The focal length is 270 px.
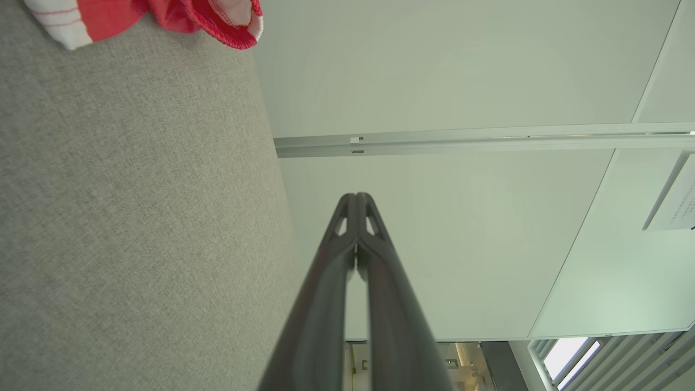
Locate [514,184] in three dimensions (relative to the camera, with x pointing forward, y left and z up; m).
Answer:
(0.762, -0.487, 0.008)

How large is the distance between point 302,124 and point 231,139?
1.560 feet

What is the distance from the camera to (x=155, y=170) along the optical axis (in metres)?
0.157

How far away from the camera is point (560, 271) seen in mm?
926

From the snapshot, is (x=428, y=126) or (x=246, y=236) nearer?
(x=246, y=236)

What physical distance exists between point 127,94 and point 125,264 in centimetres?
9.1

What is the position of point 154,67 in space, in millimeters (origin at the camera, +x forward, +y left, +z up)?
(156, 115, 73)

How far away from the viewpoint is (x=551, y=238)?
85.2 cm

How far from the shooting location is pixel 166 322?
162mm

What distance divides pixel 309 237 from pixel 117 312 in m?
0.802

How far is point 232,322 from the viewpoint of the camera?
23.7cm

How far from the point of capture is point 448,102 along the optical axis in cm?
64.9

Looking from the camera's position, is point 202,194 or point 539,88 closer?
point 202,194

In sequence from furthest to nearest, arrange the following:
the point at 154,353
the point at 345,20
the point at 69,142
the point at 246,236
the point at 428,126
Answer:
the point at 428,126 > the point at 345,20 > the point at 246,236 > the point at 154,353 > the point at 69,142

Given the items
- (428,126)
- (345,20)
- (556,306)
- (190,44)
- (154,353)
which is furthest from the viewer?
(556,306)

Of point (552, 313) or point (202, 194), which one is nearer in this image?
point (202, 194)

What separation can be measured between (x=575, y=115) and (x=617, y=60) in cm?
14.0

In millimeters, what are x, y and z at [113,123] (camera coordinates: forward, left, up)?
(131, 118, 33)

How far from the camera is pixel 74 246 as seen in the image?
0.113 meters

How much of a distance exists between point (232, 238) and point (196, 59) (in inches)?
5.91

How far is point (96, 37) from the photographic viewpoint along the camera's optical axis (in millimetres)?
121

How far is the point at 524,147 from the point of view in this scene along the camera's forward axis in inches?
27.45

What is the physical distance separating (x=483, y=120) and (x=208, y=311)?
0.699 metres
